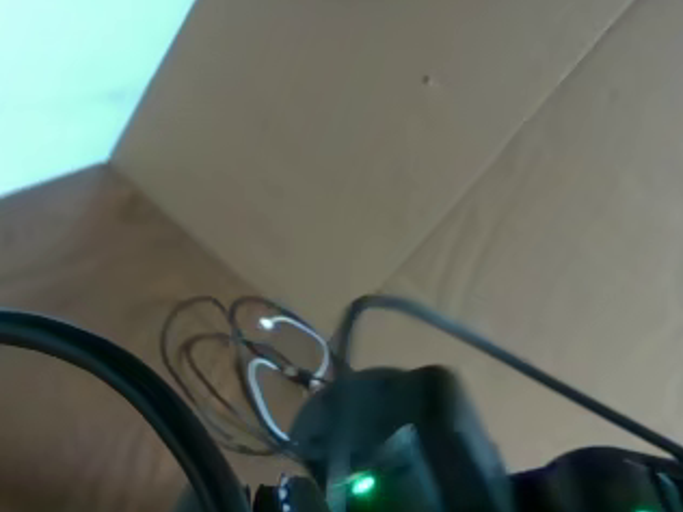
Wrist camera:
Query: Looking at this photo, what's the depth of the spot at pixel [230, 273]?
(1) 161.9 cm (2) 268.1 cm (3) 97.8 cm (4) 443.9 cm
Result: 3
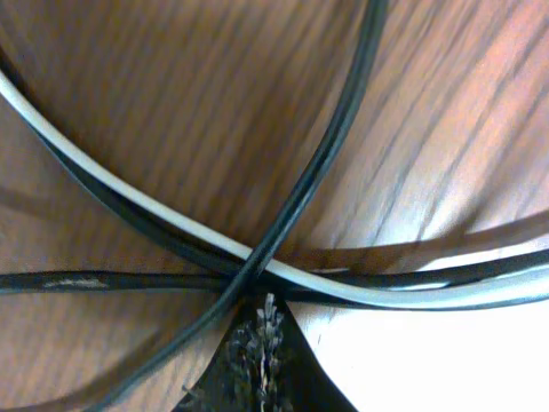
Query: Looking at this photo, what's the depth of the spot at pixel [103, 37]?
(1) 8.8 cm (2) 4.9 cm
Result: 1
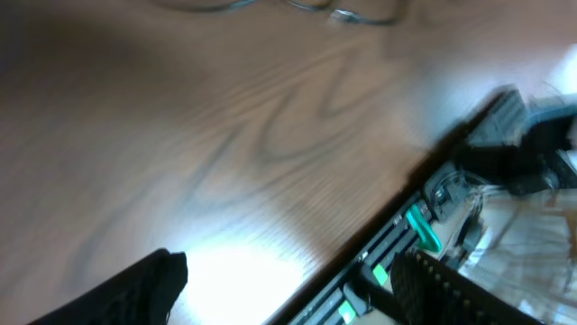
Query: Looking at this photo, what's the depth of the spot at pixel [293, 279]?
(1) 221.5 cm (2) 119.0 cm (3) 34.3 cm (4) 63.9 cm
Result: 3
